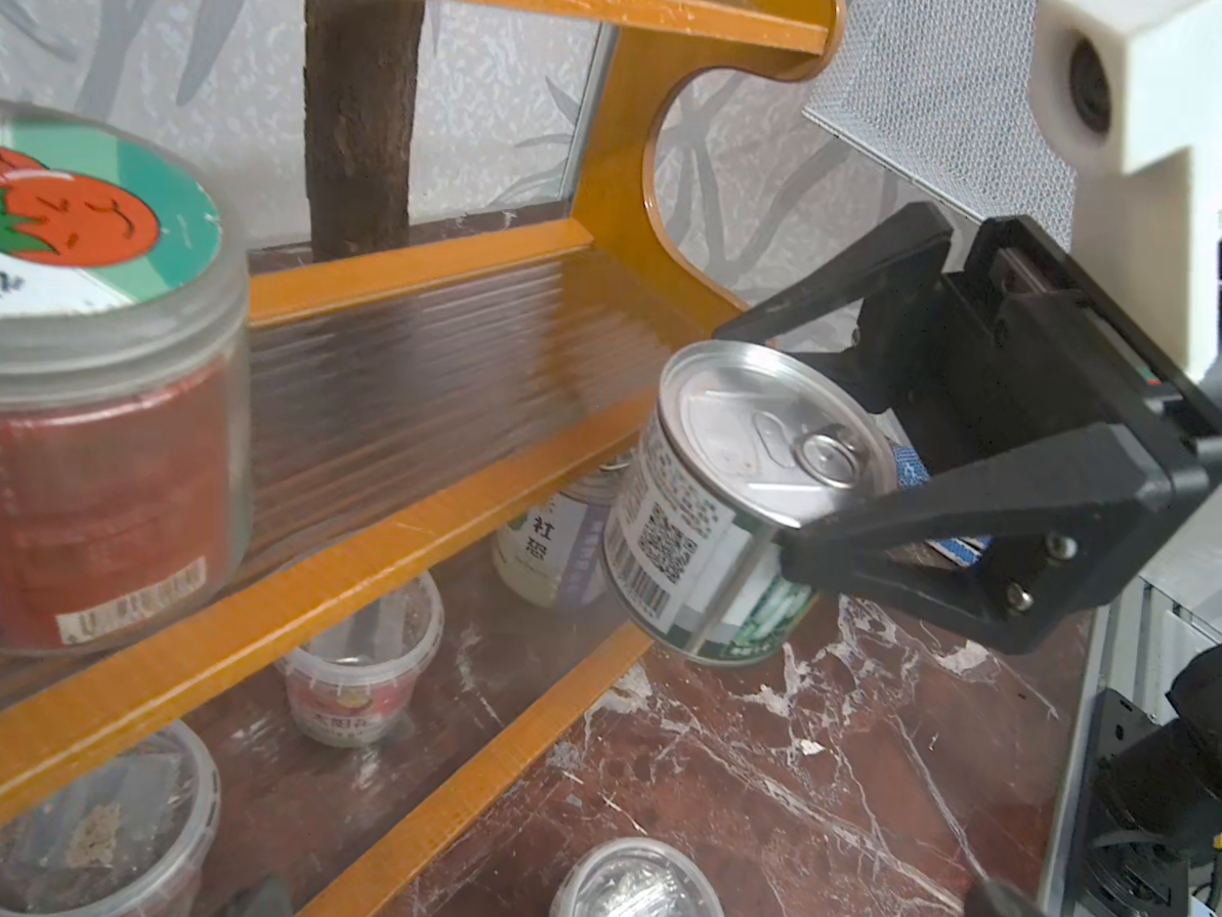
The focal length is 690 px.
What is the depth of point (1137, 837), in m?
0.435
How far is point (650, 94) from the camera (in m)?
0.355
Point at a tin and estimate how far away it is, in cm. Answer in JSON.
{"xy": [712, 516], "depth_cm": 18.1}
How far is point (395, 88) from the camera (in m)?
0.359
